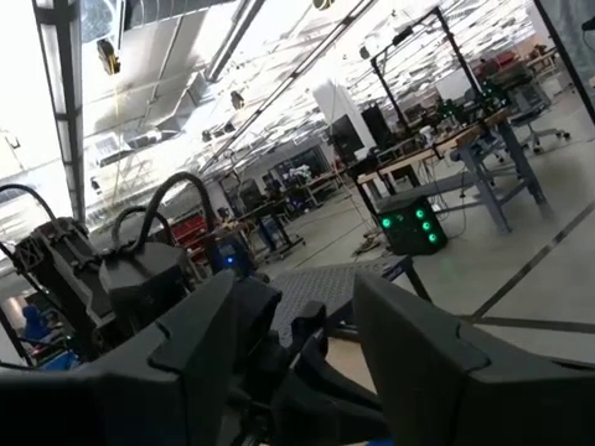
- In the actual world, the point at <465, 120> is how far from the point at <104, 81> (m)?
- Just about 3.178m.
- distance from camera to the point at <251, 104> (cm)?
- It's 482.6cm away.
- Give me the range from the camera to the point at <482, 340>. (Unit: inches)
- Roughly 2.8in from the viewpoint.
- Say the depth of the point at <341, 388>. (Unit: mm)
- Estimated at 282mm.
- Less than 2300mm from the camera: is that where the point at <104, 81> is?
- no
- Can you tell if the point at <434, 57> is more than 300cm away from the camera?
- yes
